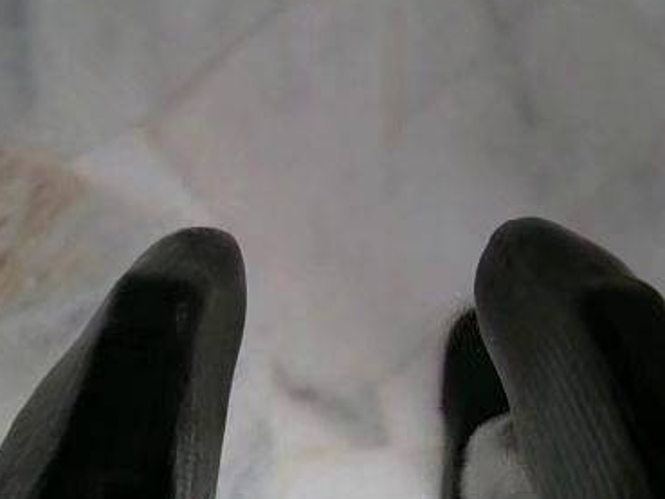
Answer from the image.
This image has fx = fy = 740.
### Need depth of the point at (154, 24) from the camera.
The depth is 0.676 m.

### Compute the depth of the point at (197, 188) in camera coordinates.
It's about 0.680 m away.

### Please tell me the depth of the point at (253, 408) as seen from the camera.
Roughly 0.687 m.

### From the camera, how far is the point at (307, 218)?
It's roughly 0.674 m from the lens.

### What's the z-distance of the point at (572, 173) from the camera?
The depth is 0.652 m.

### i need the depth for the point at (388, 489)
Roughly 0.682 m from the viewpoint.

